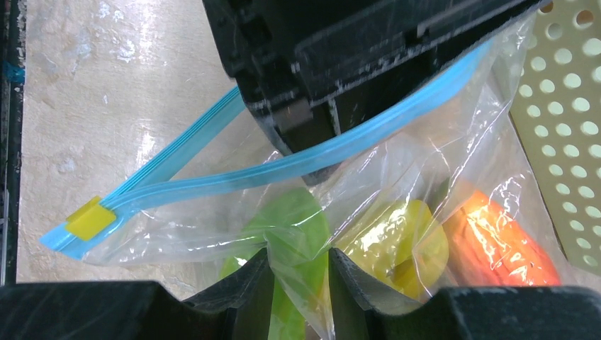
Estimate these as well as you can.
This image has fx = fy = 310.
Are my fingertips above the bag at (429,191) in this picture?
no
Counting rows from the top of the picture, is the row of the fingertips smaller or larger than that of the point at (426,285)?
smaller
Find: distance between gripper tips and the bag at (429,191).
112 mm
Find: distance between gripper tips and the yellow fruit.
63 mm
